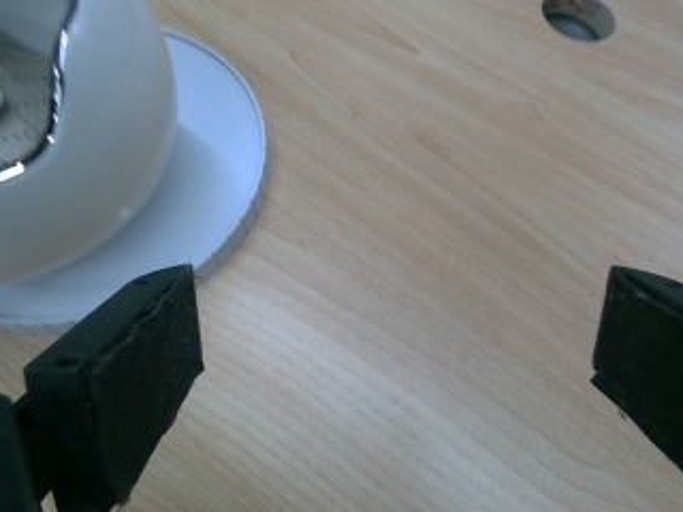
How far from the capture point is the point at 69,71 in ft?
0.412

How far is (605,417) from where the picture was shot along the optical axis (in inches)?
7.54

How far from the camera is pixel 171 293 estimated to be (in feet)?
0.269

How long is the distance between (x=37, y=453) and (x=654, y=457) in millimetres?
217

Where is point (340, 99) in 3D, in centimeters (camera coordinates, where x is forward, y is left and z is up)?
(25.6, 0.0, 8.7)

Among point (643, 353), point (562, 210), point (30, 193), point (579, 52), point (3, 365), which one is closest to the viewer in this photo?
point (643, 353)

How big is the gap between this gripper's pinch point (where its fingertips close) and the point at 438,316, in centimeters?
10.1

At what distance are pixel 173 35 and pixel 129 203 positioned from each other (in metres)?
0.139

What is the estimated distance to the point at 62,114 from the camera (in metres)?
0.128

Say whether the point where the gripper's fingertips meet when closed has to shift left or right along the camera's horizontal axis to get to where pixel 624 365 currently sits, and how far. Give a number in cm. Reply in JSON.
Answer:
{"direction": "right", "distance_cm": 3.9}

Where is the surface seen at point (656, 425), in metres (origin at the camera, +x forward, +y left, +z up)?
(0.077, -0.054, -0.029)

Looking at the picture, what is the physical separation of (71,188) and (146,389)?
0.299ft

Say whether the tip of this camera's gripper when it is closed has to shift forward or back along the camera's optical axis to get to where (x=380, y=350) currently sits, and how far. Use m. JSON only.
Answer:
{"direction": "forward", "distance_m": 0.086}

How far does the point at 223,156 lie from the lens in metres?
0.220

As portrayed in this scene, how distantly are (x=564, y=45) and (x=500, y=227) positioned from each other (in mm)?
147

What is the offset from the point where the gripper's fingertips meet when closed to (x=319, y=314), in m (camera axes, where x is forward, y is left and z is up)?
(0.091, 0.022, -0.019)

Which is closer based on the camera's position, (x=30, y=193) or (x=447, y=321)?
(x=30, y=193)

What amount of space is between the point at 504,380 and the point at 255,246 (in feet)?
0.410

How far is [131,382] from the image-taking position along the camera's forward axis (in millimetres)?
70

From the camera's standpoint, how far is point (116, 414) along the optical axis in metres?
0.066

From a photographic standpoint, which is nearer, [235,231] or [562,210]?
[235,231]

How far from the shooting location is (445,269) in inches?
8.50

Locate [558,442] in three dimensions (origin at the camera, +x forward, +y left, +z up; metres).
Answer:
(0.186, -0.089, -0.076)

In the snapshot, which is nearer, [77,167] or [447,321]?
[77,167]

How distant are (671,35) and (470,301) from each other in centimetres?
24.9

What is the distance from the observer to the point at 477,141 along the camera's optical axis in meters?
0.250

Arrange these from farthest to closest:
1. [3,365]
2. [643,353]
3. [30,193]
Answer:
[3,365], [30,193], [643,353]
